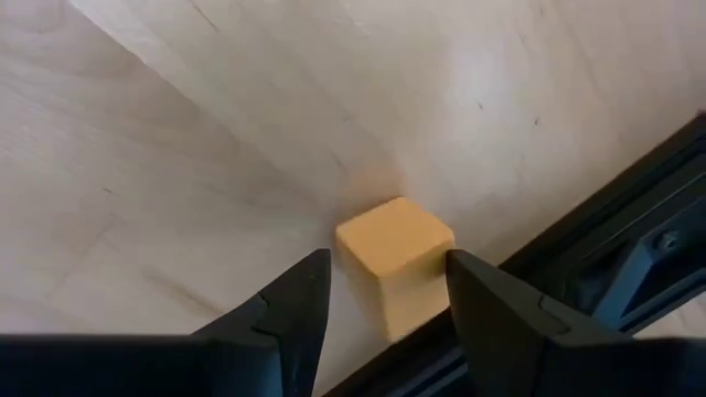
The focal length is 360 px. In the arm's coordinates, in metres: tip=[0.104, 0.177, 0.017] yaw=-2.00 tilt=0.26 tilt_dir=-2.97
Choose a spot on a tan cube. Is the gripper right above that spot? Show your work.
Tan cube: pixel (394, 248)
Spot straight below the gripper: (389, 261)
Error right in the image ≈ 0.001 m
Error up in the image ≈ 0.004 m
Image right, in the arm's axes = (cos(yaw), sin(yaw)) = (cos(-2.00), sin(-2.00)) = (-0.416, -0.909)
Image up, in the arm's axes = (-sin(yaw), cos(yaw)) = (0.909, -0.416)
Move = error right · image right + error up · image up = 0.001 · (-0.416, -0.909) + 0.004 · (0.909, -0.416) = (0.003, -0.003) m
Goal = tip + move = (0.104, 0.177) + (0.003, -0.003) = (0.107, 0.174) m
Length of the move = √(0.003² + (-0.003)²) = 0.004 m
Lined up (within 0.02 m)? 0.004 < 0.02, so yes
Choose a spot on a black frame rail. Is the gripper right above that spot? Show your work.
Black frame rail: pixel (618, 254)
Spot straight below the gripper: (389, 261)
Error right in the image ≈ 0.089 m
Error up in the image ≈ -0.012 m
Image right, in the arm's axes = (cos(yaw), sin(yaw)) = (cos(-2.00), sin(-2.00)) = (-0.416, -0.909)
Image up, in the arm's axes = (-sin(yaw), cos(yaw)) = (0.909, -0.416)
Move = error right · image right + error up · image up = 0.089 · (-0.416, -0.909) + (-0.012) · (0.909, -0.416) = (-0.048, -0.076) m
Goal = tip + move = (0.104, 0.177) + (-0.048, -0.076) = (0.056, 0.101) m
Length of the move = √((-0.048)² + (-0.076)²) = 0.090 m
Lined up (within 0.02 m)? 0.090 ≥ 0.02, so no
